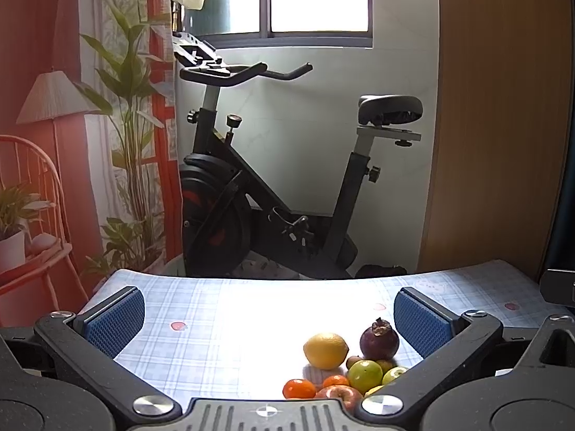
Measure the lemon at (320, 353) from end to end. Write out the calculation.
True size ≈ 5.7 cm
Edges: (307, 360), (345, 341)
Size in the image = √((345 − 307)² + (360 − 341)²) = 42 px
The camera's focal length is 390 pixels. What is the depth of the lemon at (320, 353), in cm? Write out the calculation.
Distance = focal length × true size ÷ size in the image = 390 × 5.7 ÷ 42 = 52.9 cm
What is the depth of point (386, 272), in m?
1.495
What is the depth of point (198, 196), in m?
1.460
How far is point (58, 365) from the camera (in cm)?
7.4
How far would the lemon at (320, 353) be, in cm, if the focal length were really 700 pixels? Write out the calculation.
Distance = focal length × true size ÷ size in the image = 700 × 5.7 ÷ 42 = 95.0 cm
